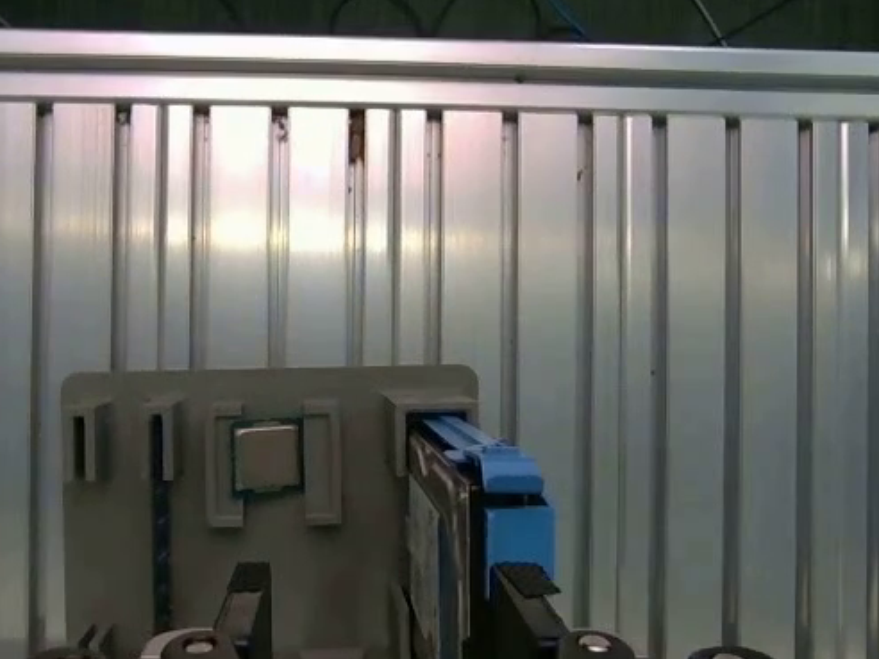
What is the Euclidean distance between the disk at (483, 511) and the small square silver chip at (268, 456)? around 15.8 centimeters
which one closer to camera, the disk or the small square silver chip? the disk
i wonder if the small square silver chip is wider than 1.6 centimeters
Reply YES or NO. YES
